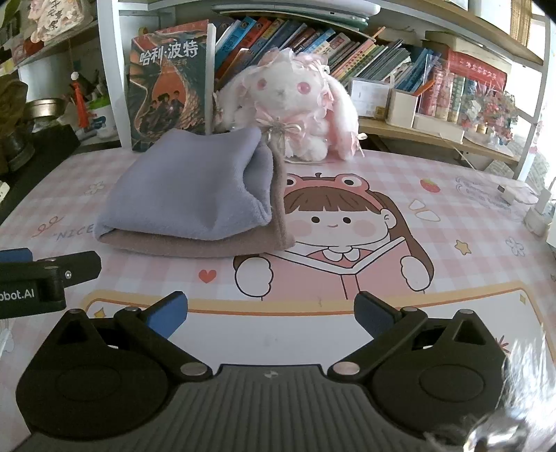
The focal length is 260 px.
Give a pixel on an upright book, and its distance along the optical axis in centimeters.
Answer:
[167, 83], 37.4 centimeters

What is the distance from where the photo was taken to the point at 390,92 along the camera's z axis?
43.5 centimetres

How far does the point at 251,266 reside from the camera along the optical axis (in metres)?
0.248

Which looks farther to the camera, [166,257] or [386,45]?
[386,45]

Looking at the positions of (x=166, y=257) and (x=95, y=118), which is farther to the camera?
(x=95, y=118)

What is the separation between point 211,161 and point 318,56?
24.6 cm

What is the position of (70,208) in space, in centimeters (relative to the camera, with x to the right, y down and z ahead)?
(-31.5, -3.6, 32.3)

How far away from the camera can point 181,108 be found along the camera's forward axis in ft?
1.282

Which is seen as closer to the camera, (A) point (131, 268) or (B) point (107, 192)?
(A) point (131, 268)

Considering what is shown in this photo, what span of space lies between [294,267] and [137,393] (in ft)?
0.687

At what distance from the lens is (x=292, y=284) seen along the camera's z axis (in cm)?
23.1

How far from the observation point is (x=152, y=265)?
24.6cm

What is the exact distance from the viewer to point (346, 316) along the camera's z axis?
20.5 centimetres

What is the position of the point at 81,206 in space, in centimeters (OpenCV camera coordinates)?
(-29.2, -4.0, 32.7)

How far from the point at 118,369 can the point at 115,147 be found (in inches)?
25.17

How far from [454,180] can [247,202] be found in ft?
1.339

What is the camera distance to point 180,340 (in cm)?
18.7

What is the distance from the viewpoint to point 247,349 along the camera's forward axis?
18.4 cm
